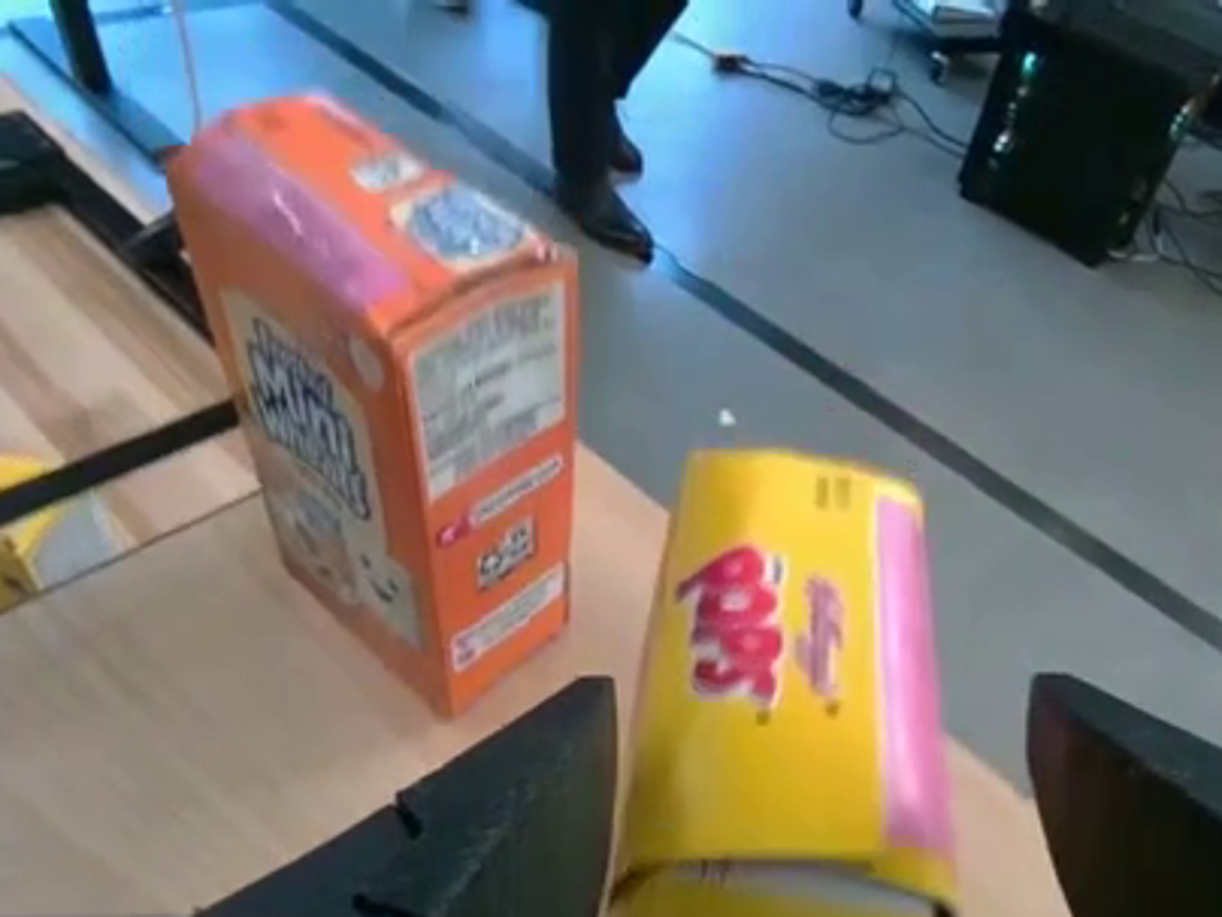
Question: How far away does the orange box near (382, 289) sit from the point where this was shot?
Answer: Looks like 6.6 inches.

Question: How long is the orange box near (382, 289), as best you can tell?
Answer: Maybe 5.3 inches.

